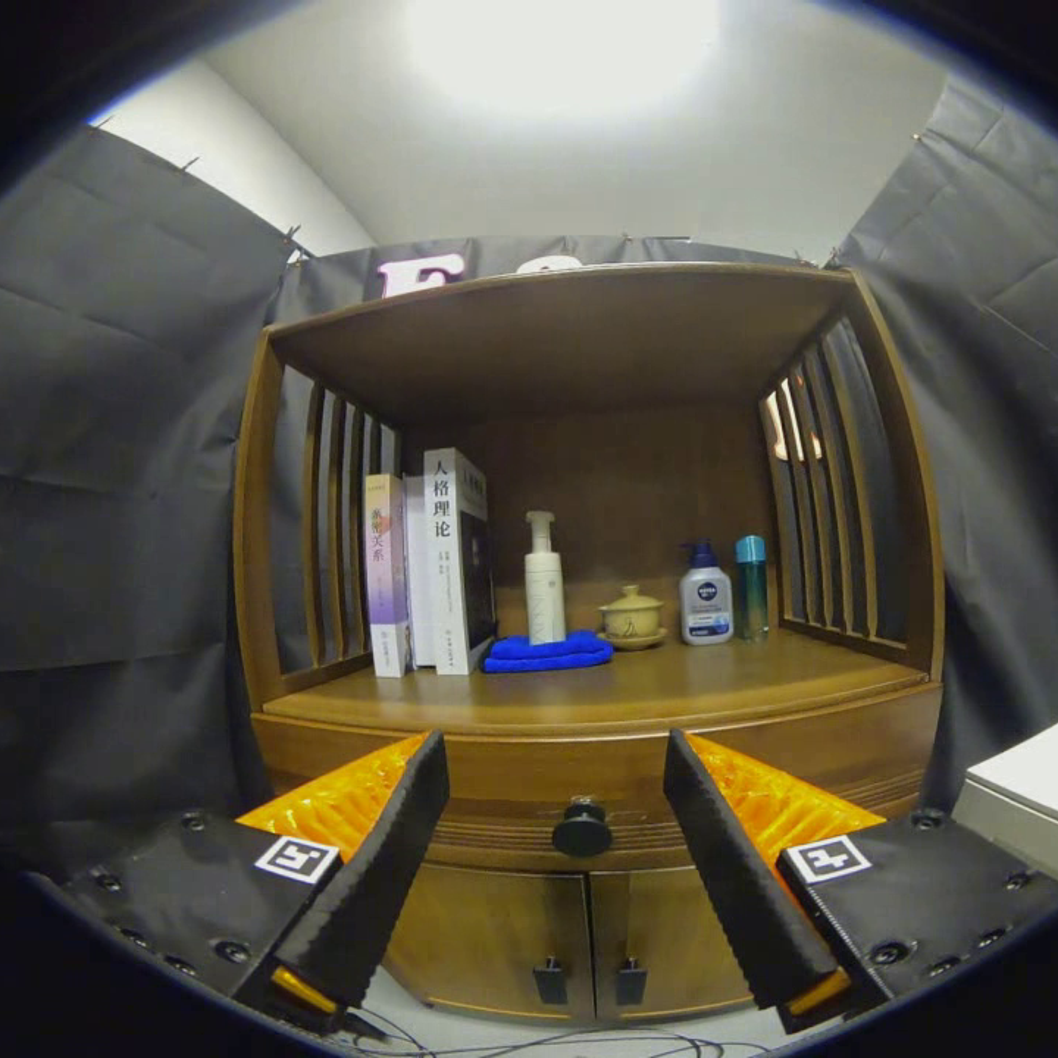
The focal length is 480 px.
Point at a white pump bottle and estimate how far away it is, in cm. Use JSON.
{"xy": [540, 563], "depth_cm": 55.2}
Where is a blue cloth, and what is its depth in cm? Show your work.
Pixel: (579, 651)
Opposite edges: (487, 656), (612, 646)
Apparent size = √((612 - 487)² + (656 - 646)²) = 125 px
Actual size ≈ 12.7 cm
Depth = focal length × actual size / apparent size = 480 × 12.7 / 125 = 48.8 cm
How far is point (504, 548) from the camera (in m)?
0.659
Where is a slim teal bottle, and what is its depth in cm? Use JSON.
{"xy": [750, 553], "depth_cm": 54.5}
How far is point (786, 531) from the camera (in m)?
0.599
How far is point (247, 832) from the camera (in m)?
0.063
